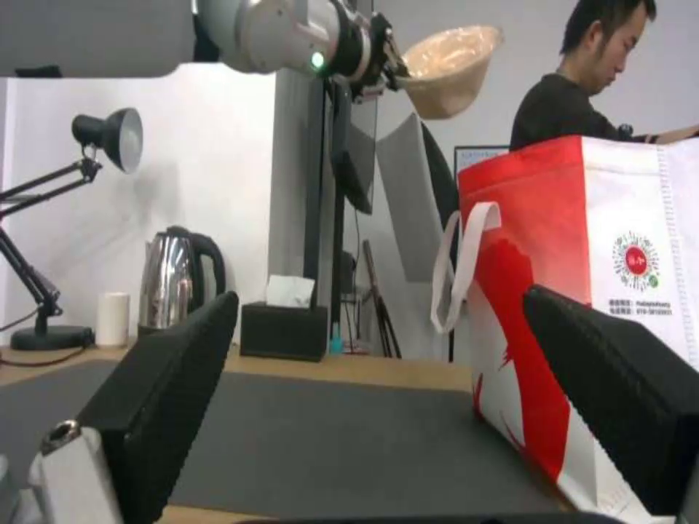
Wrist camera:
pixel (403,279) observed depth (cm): 320
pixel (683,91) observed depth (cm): 288
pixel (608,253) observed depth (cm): 34
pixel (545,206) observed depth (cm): 36
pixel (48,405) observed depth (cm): 51
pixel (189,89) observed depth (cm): 101
